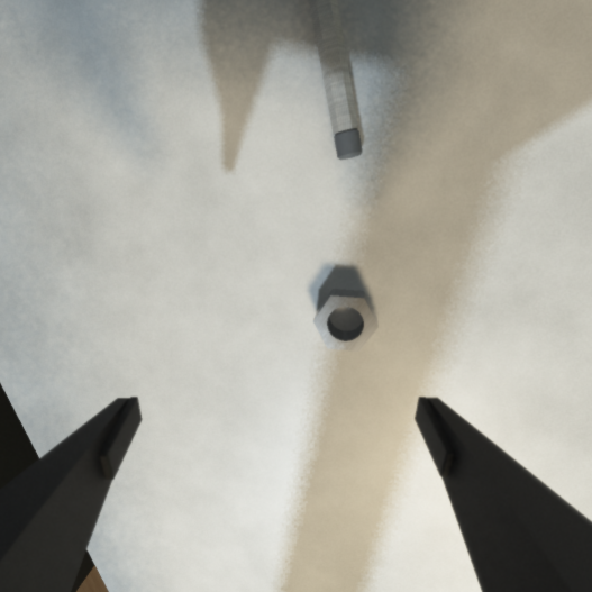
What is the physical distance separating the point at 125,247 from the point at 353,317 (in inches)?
4.78

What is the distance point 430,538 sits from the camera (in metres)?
0.211

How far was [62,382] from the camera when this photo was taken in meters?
0.224

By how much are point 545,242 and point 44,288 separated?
250 millimetres

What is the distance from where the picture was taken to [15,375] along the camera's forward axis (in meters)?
0.229

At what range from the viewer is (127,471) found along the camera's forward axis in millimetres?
234

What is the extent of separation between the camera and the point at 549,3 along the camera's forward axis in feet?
0.468

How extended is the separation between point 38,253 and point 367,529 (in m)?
0.238

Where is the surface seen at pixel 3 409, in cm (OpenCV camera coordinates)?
(-39.8, 15.5, 51.8)

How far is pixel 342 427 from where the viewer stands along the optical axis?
20.2cm

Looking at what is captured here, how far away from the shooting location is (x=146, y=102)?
0.575ft

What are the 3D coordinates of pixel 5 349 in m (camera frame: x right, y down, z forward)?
(-0.172, 0.032, 0.225)

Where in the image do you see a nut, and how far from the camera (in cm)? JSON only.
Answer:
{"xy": [342, 336], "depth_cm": 18.1}

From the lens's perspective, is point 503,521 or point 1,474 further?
point 1,474

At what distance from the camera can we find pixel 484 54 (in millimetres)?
150

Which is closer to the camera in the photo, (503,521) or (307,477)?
(503,521)

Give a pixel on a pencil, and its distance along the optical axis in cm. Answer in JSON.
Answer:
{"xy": [335, 67], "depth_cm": 15.0}

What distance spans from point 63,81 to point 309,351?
0.174 meters

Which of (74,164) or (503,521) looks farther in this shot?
(74,164)
